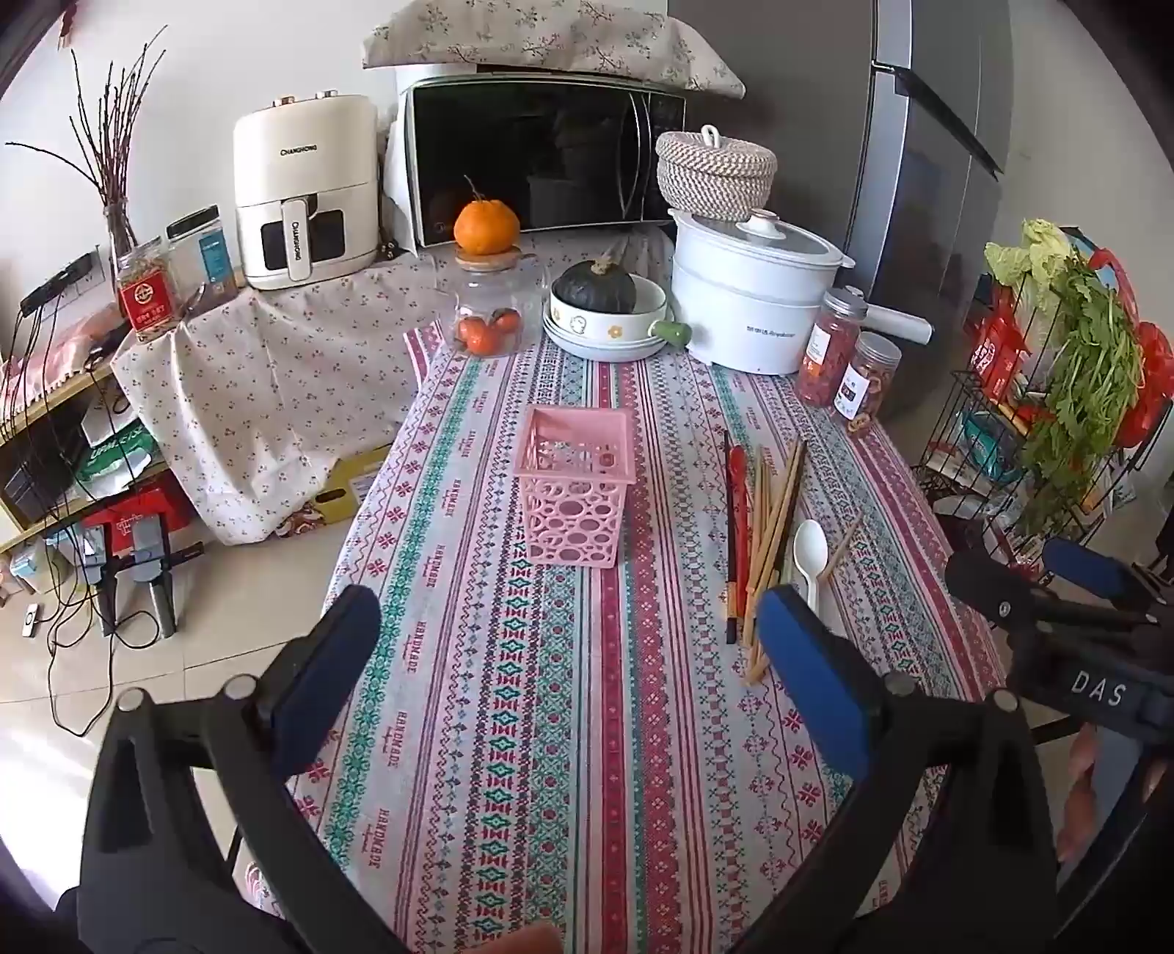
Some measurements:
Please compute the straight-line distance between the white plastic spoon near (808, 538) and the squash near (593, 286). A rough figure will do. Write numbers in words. thirty-seven centimetres
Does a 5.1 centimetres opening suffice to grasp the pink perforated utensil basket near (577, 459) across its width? no
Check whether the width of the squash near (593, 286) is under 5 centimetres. no
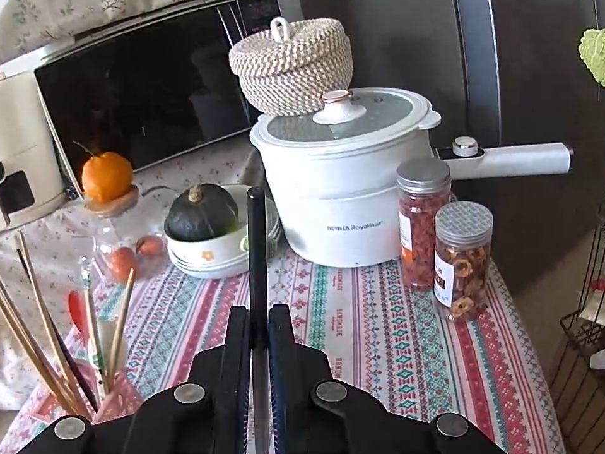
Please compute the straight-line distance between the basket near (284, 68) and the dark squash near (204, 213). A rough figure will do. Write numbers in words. twenty-two centimetres
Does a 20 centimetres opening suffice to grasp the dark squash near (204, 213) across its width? yes
